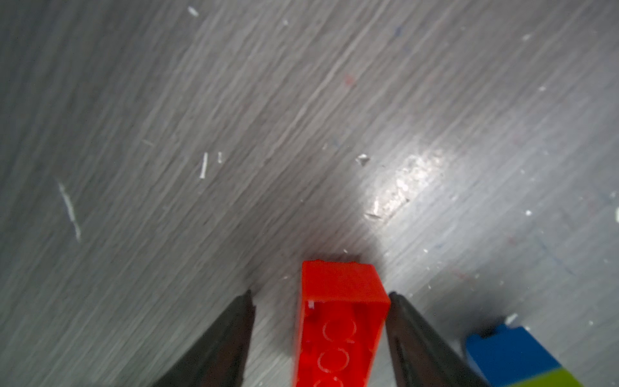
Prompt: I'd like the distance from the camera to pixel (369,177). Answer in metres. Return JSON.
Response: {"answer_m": 0.09}

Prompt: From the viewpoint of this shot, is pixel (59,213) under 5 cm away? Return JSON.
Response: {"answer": false}

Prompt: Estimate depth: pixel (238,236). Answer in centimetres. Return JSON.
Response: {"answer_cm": 9}

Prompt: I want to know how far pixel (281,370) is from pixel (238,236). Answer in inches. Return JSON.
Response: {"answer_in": 3}

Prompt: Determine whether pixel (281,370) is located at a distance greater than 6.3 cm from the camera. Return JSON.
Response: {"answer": true}

